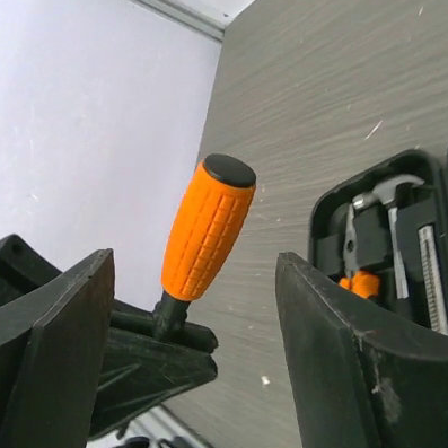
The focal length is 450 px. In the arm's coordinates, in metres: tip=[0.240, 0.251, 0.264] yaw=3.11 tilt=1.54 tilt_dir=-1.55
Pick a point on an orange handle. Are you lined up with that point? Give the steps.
Orange handle: at (207, 226)
Going straight down, the gripper lands: right of the image
Error right in the image ≈ -0.003 m
Error up in the image ≈ 0.018 m
Image right, in the arm's axes = (cos(yaw), sin(yaw)) = (cos(3.11), sin(3.11)) = (-1.000, 0.032)
Image up, in the arm's axes = (-sin(yaw), cos(yaw)) = (-0.032, -1.000)
Move = error right * image right + error up * image up = -0.003 * (-1.000, 0.032) + 0.018 * (-0.032, -1.000) = (0.002, -0.018) m
Goal = tip + move = (0.240, 0.251) + (0.002, -0.018) = (0.242, 0.233) m
Length of the move = sqrt(0.002^2 + (-0.018)^2) = 0.018 m
Lined up (within 0.02 m)? 0.018 < 0.02, so yes
